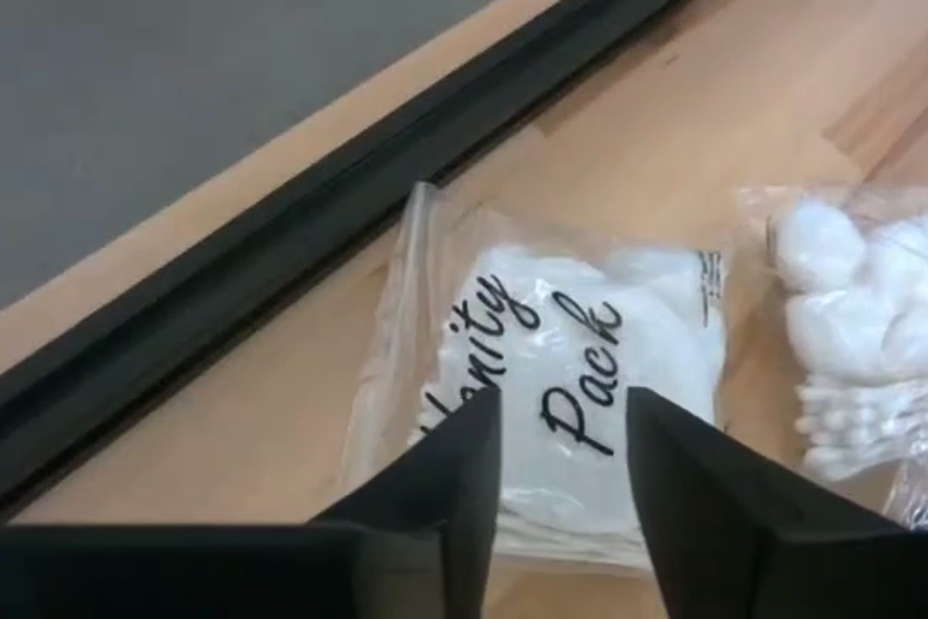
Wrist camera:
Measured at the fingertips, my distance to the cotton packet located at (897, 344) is 10.3 cm.
